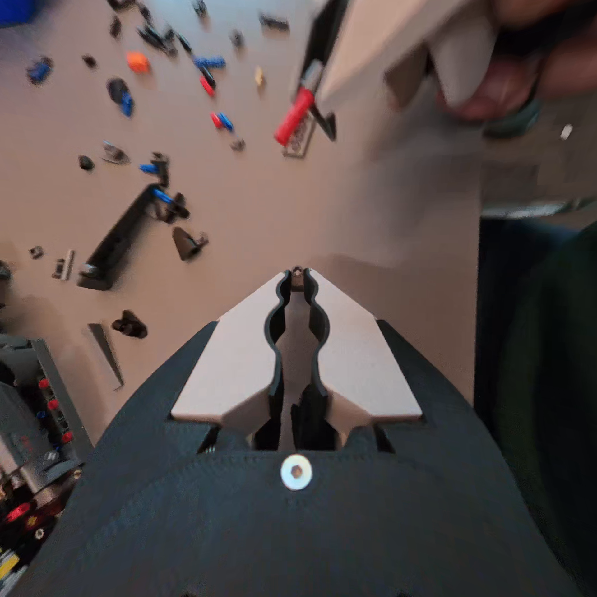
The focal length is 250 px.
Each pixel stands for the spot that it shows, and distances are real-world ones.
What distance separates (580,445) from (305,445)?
13.0cm

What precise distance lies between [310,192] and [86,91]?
215 mm

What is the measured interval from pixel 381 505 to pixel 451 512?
0.039 ft

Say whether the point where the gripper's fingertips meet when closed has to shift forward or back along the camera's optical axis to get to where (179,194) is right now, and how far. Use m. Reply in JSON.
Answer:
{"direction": "forward", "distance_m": 0.028}

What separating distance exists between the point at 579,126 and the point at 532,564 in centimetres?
138.5

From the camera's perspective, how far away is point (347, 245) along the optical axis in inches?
6.52

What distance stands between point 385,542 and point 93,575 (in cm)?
4.5

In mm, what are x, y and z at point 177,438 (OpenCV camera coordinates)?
(-28, 33, 58)

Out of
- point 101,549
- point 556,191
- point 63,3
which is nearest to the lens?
point 101,549

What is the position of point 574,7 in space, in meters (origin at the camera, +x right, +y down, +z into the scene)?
(0.089, -0.093, 0.080)

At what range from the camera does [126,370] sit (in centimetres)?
17.3

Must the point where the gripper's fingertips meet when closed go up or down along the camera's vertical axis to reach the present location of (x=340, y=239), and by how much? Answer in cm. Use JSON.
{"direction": "up", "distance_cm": 2.4}

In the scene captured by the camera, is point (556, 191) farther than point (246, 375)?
Yes

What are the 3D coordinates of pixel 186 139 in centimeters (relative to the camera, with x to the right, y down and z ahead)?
(-8.6, -12.2, 19.2)

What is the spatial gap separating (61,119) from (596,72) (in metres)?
0.359

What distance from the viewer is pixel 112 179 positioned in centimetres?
19.6

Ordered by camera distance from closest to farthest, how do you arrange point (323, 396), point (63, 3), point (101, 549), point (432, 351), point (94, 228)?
point (101, 549)
point (323, 396)
point (432, 351)
point (94, 228)
point (63, 3)

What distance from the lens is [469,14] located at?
7.8cm

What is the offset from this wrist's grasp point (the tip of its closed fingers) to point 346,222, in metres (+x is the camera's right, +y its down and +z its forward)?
(0.032, -0.035, 0.016)

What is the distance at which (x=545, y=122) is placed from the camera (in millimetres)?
876

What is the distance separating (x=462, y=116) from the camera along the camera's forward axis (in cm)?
14.5

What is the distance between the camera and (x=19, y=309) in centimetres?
19.0

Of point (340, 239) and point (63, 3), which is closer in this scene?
point (340, 239)

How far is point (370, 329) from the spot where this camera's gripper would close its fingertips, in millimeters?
71

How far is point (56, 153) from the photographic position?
0.206 meters

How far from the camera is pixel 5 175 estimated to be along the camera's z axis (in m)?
0.209

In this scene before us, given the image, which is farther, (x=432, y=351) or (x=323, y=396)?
(x=432, y=351)
